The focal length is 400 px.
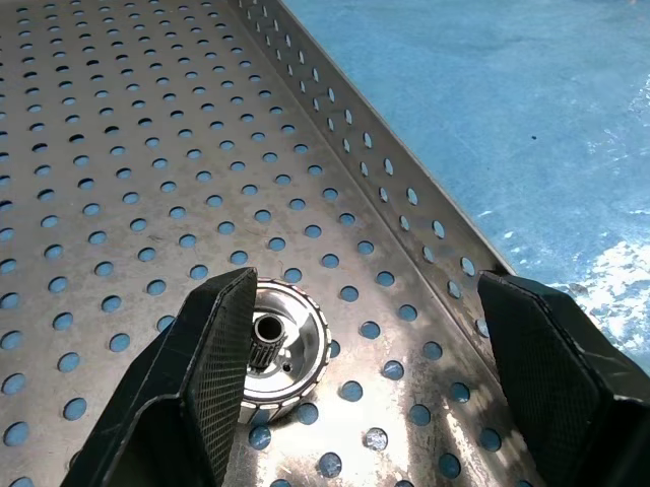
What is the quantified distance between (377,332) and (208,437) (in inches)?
3.10

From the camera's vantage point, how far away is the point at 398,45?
233mm

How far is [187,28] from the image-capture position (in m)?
0.245

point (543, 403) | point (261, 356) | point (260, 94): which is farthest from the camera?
point (260, 94)

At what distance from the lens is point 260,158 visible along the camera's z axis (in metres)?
0.180

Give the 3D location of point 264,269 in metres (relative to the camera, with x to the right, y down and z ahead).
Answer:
(-0.020, 0.010, 0.147)

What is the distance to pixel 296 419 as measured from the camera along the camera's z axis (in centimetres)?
11.7

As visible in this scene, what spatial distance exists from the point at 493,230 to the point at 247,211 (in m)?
0.099

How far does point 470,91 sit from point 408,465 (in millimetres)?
182

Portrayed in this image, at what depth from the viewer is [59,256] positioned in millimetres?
147

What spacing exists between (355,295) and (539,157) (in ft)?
0.368

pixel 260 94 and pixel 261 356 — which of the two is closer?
pixel 261 356

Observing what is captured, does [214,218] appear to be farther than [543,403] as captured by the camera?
Yes

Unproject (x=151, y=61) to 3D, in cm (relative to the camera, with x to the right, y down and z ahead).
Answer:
(-9.5, -10.3, 22.4)

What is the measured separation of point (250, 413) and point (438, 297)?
0.075 metres

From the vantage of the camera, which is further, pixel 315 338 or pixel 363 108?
pixel 363 108

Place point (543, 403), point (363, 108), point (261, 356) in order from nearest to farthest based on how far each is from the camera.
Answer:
point (543, 403), point (261, 356), point (363, 108)

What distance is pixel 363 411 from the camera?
0.390 feet

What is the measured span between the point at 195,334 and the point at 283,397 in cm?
5.3

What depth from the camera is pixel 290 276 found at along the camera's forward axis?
147 millimetres

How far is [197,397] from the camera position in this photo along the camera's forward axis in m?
0.061

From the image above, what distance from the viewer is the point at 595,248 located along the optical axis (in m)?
0.151

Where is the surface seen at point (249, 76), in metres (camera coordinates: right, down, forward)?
(-0.038, -0.091, 0.217)
